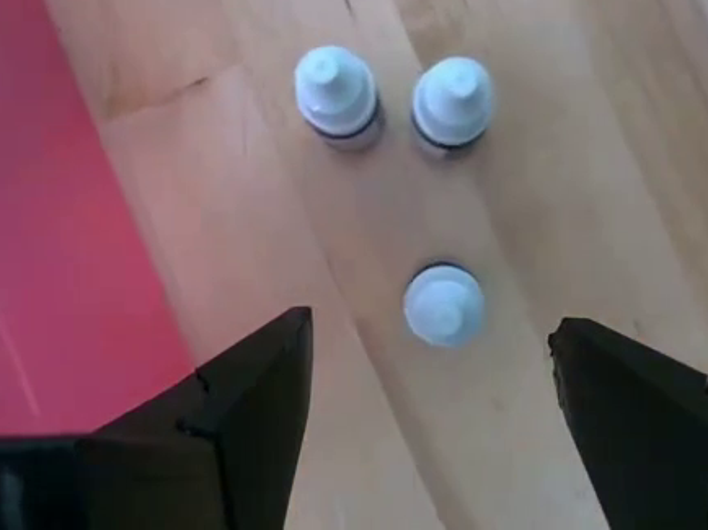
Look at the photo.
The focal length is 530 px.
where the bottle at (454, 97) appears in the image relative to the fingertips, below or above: above
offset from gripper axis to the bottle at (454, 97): 0.2 centimeters to the right, then 4.6 centimeters up
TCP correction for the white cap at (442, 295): 0.1 centimeters to the right, then 0.7 centimeters up
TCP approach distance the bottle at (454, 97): 1.1 centimeters
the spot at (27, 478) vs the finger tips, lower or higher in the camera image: lower
